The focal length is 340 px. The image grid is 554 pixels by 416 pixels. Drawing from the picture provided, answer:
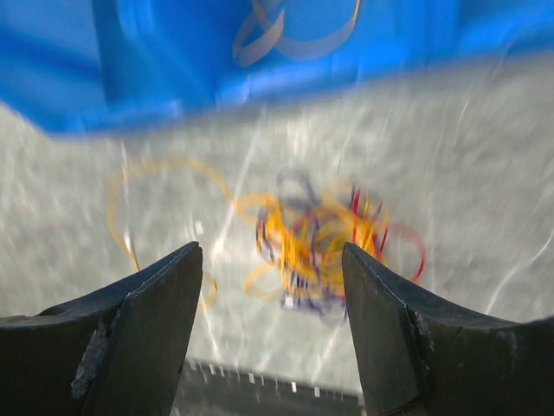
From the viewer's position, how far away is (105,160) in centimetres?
34.9

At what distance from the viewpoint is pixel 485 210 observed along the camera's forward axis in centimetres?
24.0

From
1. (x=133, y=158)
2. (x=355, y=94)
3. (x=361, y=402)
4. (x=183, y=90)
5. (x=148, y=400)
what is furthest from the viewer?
(x=133, y=158)

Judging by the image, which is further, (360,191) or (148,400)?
(360,191)

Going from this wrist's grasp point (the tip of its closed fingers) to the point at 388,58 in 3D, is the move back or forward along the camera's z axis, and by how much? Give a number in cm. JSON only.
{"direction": "forward", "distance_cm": 5.1}

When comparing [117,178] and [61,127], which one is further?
[117,178]

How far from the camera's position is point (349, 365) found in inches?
11.18

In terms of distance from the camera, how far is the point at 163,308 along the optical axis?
0.331 ft

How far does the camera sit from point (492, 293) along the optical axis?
0.243 meters

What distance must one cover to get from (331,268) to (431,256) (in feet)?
0.249

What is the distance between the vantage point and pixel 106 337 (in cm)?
7.0

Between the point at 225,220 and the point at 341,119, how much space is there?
134 millimetres

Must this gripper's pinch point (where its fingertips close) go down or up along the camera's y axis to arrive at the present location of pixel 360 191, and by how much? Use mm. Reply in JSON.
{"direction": "up", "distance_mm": 30}

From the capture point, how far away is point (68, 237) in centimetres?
37.7

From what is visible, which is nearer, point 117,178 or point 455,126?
point 455,126

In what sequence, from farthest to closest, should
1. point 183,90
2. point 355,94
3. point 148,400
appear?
1. point 355,94
2. point 183,90
3. point 148,400

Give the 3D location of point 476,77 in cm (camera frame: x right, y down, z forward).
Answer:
(13.4, -8.9, 23.4)

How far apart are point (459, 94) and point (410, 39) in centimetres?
7.6

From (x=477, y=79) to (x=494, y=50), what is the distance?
50 millimetres

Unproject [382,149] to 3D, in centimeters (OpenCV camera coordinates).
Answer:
(7.5, -4.3, 25.9)

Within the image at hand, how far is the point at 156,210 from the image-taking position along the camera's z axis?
334mm

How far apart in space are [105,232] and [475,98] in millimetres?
360

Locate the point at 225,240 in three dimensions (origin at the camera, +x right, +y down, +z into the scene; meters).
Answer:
(-0.053, 0.031, 0.311)

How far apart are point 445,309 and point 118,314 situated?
0.073m

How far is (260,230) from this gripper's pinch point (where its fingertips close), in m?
0.129

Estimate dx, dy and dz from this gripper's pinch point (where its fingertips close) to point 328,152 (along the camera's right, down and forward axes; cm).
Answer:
(4.1, -6.1, 12.4)

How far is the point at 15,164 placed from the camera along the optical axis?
39.4 cm
